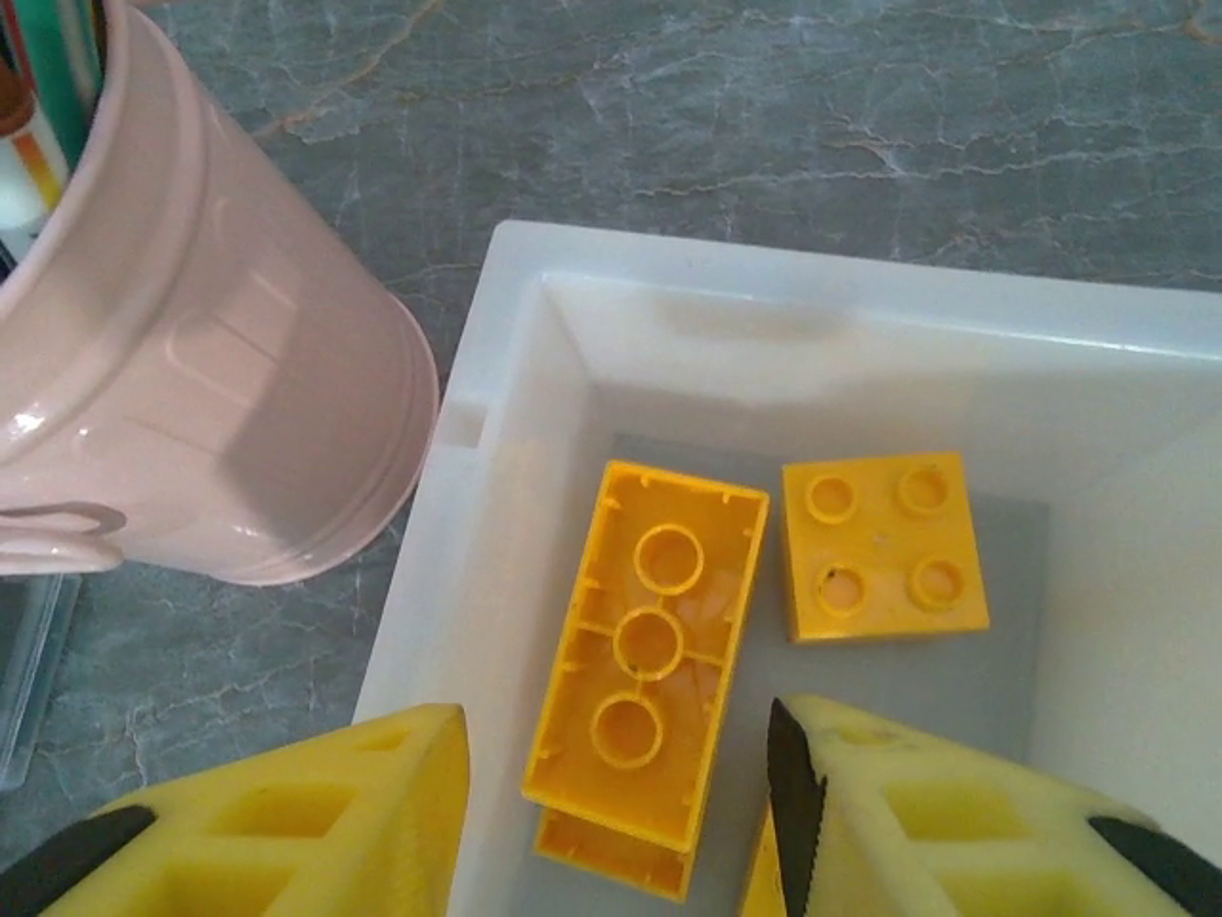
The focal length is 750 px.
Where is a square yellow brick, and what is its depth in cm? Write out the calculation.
Location: (883, 545)
Opposite edges: (788, 552), (975, 541)
Size in pixels = sqrt((975 - 788)**2 + (552 - 541)**2) = 187 px
Physical size ~ 3.1 cm
Distance from the camera = focal length * physical size / size in pixels = 750 * 3.1 / 187 = 12.4 cm
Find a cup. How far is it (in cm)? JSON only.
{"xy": [212, 365], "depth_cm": 12.0}
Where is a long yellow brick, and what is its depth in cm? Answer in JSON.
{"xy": [650, 660], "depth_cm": 13.8}
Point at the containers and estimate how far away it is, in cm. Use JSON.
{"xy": [764, 308], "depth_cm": 11.1}
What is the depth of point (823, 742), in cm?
7.7
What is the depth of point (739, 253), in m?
0.111
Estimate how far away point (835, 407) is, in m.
0.136
